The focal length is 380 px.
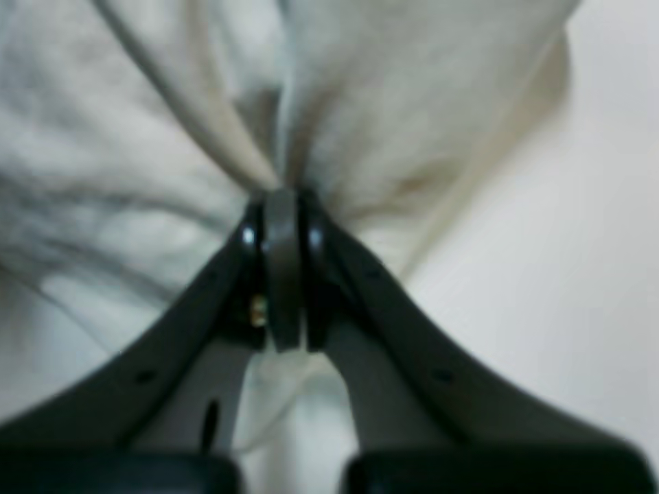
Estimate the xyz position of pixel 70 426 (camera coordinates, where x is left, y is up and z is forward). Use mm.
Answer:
(34, -23, 46)

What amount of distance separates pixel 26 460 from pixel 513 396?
6.2cm

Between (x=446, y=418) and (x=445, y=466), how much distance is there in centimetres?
1.3

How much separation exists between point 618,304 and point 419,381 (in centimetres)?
14.7

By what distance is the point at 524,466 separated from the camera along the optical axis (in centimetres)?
4.0

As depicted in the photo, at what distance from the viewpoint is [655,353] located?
0.164 m

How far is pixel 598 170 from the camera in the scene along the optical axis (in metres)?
0.160

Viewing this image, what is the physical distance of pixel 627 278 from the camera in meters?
0.162

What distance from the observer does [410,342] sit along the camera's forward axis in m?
0.066

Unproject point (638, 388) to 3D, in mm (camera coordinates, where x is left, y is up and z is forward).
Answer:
(-127, -59, 165)

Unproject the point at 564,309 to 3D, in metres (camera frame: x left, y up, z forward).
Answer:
(-0.097, -0.026, 0.164)

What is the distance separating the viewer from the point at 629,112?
159 millimetres

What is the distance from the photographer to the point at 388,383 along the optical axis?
0.215 ft

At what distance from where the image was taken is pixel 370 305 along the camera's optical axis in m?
0.075

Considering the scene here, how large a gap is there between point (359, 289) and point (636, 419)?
0.162 m

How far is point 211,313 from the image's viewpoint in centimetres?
7.2
